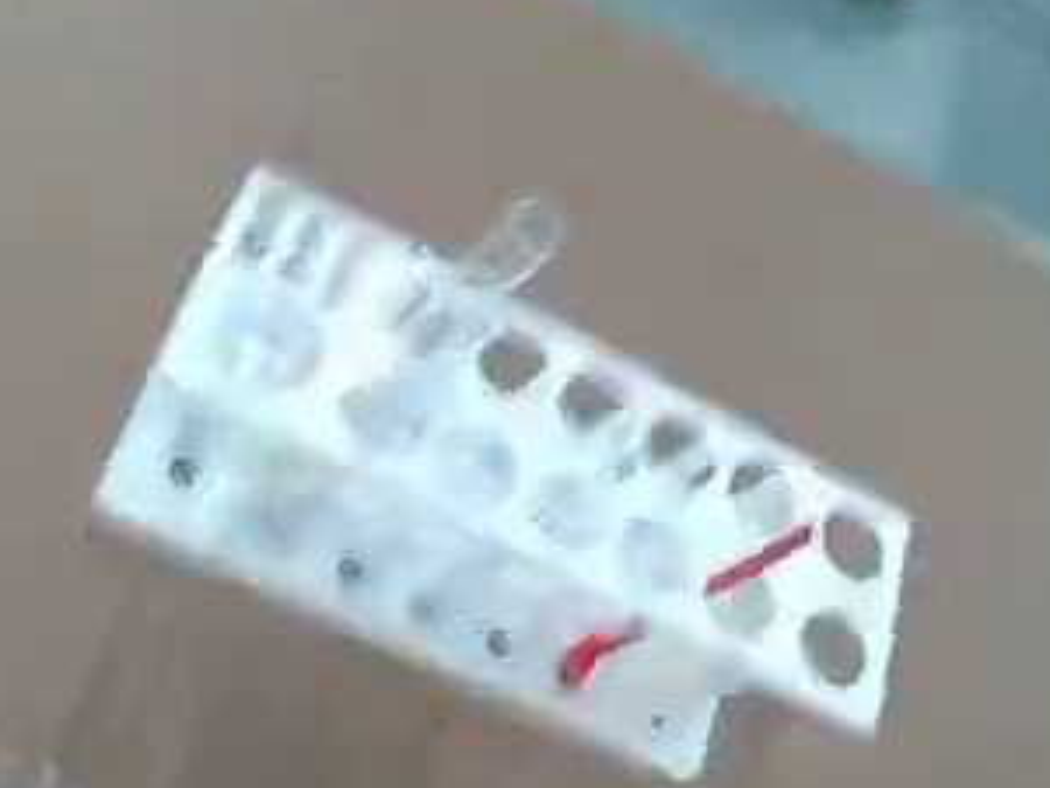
<question>So how long's the white test-tube rack at pixel (537, 551)? Give it in cm.</question>
<answer>~22.3 cm</answer>
